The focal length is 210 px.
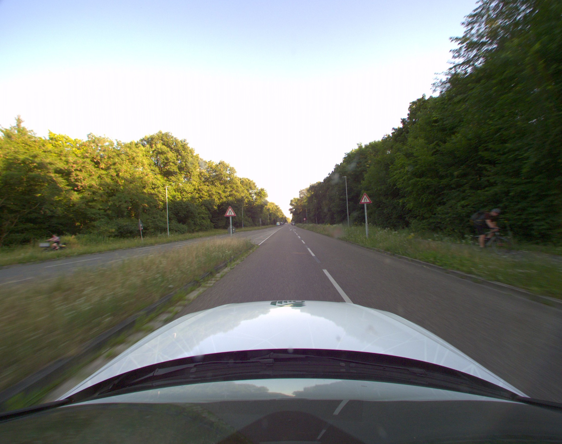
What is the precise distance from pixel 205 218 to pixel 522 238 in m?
46.9

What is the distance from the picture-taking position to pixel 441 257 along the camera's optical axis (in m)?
6.87

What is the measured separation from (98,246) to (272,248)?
58.4ft

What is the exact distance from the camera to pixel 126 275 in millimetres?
4584

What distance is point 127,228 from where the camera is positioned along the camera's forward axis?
27.2 m

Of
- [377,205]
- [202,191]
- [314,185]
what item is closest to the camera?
[377,205]

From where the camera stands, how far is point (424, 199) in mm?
14093

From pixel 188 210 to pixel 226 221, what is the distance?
21713mm

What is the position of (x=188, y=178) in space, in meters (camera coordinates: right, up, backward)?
(-25.10, 11.00, -54.81)

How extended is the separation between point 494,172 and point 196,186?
165 feet

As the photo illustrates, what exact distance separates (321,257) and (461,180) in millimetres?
10126

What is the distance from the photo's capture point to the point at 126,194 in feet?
89.4

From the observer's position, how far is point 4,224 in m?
24.6

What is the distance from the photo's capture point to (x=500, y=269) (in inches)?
201

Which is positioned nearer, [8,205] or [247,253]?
[247,253]

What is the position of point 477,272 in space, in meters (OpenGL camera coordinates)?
(4.99, -1.31, -5.44)

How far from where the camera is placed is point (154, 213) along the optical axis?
3633 centimetres

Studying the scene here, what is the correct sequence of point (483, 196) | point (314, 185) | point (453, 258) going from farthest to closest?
point (314, 185)
point (483, 196)
point (453, 258)

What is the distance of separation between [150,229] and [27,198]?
12.8m

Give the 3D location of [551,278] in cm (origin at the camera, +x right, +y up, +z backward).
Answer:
(524, -113, -414)

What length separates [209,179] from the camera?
195 feet

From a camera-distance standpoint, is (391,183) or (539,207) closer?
(539,207)

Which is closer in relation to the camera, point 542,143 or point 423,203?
point 542,143
